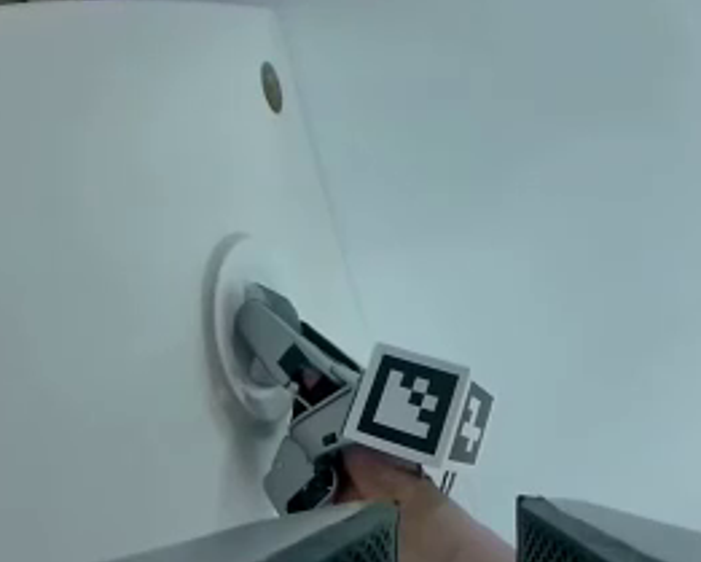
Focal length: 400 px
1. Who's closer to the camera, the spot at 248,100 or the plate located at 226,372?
That would be the plate located at 226,372.
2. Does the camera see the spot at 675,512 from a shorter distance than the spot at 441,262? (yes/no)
No.
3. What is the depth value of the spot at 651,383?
77.8 cm.
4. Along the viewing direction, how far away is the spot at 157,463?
Maybe 22.7 cm.
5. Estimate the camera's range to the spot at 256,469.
It's 32.2 cm away.
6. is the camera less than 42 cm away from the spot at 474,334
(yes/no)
No.
